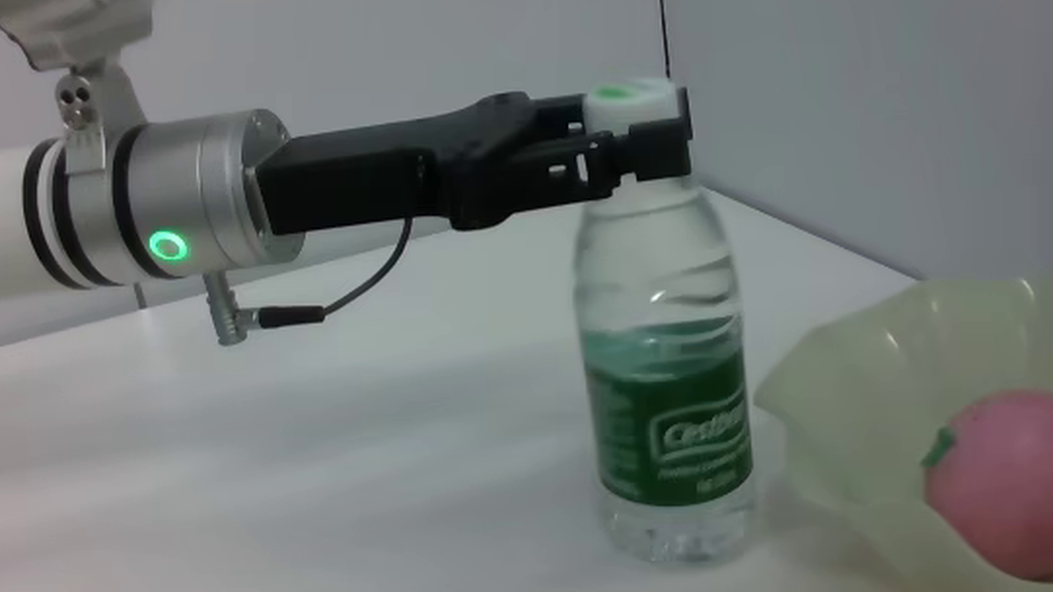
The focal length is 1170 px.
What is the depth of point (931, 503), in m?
0.405
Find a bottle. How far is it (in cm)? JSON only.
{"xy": [656, 298], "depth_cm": 40.6}
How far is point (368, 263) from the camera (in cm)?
80.6
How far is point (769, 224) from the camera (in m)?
0.775
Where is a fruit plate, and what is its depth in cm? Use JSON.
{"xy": [865, 392], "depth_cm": 47.9}
